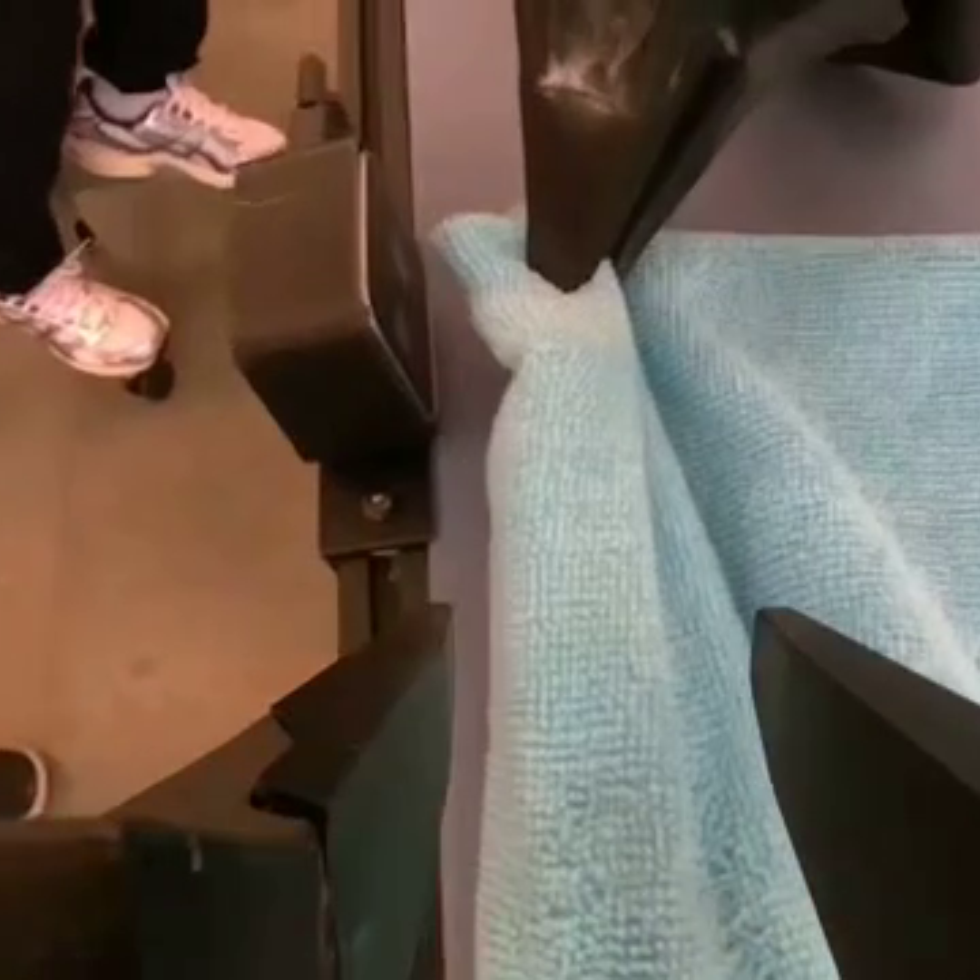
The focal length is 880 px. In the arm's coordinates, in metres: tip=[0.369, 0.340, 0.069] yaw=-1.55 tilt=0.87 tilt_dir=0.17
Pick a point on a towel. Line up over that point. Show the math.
Towel: pixel (921, 466)
Spot straight below the gripper: (612, 698)
Offset right in the image ~ 0.064 m
Offset up in the image ~ 0.057 m
Image right, in the arm's axes = (cos(yaw), sin(yaw)) = (cos(-1.55), sin(-1.55)) = (0.021, -1.000)
Image up, in the arm's axes = (-sin(yaw), cos(yaw)) = (1.000, 0.021)
Move = offset right * image right + offset up * image up = 0.064 * (0.021, -1.000) + 0.057 * (1.000, 0.021) = (0.058, -0.063) m
Goal = tip + move = (0.369, 0.340) + (0.058, -0.063) = (0.427, 0.277) m
Distance to move = sqrt(0.058**2 + (-0.063)**2) = 0.086 m
Lined up already (within 0.02 m)? 0.086 >= 0.02, so no
